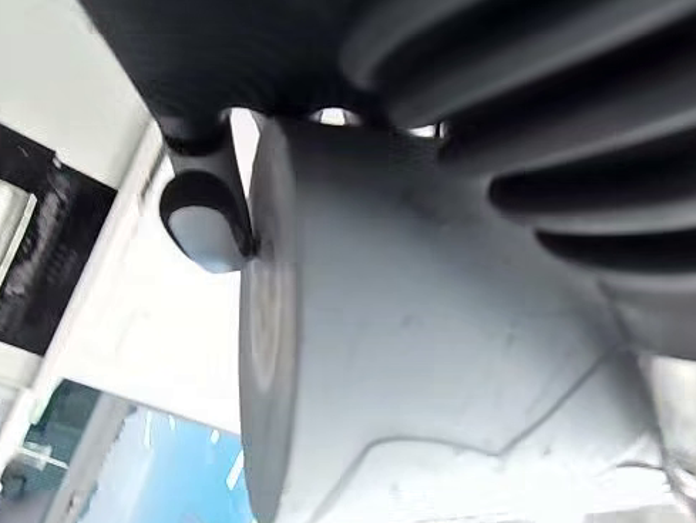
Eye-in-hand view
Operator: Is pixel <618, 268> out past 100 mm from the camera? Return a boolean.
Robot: False
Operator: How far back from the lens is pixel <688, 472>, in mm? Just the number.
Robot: 76
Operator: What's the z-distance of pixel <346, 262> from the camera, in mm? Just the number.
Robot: 78
